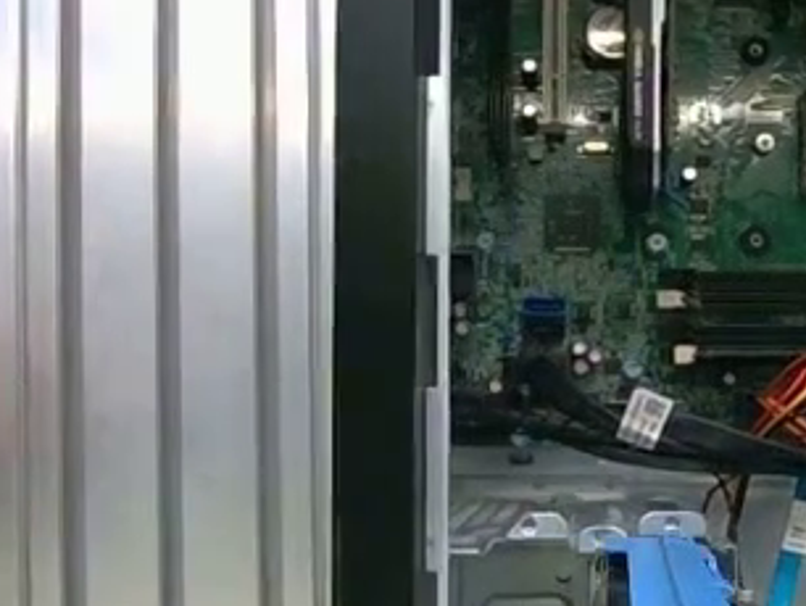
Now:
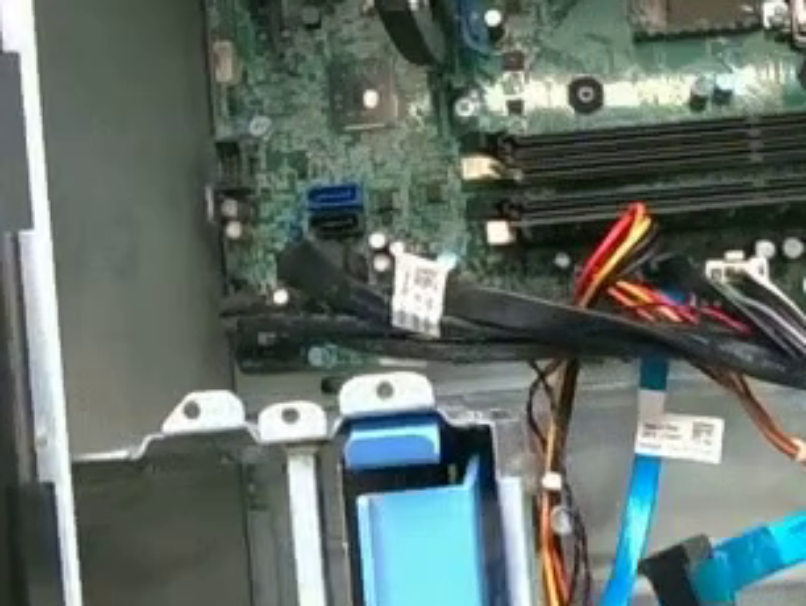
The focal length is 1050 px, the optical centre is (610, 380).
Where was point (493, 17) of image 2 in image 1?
[690, 172]
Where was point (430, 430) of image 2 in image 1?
[699, 553]
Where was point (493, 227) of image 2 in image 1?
[681, 350]
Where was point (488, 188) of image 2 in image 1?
[672, 313]
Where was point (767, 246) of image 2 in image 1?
out of view
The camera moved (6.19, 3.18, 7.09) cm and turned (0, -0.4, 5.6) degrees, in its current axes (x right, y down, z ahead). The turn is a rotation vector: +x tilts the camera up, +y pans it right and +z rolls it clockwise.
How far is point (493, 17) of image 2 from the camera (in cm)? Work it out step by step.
In image 1: (690, 172)
Lens distortion: small
Corrected for the turn = (690, 172) rotated by (0, 0.4, -5.6) degrees = (677, 165)
Disparity in x = 677 - 493 = 184 px
Pixels from centre = 677 - 610 = 67 px
Depth = (focal length * move right - pixels from centre * move ahead) / disparity = (1050 * 6.19 - 67 * 7.09) / 184 = (6499.5 - 475.03) / 184 = 6024.47 / 184 = 32.7 cm
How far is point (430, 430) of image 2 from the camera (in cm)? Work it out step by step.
In image 1: (699, 553)
Lens distortion: small
Corrected for the turn = (699, 553) rotated by (0, 0.4, -5.6) degrees = (723, 543)
Disparity in x = 723 - 430 = 293 px
Pixels from centre = 723 - 610 = 113 px
Depth = (focal length * move right - pixels from centre * move ahead) / disparity = (1050 * 6.19 - 113 * 7.09) / 293 = (6499.5 - 801.17) / 293 = 5698.33 / 293 = 19.4 cm
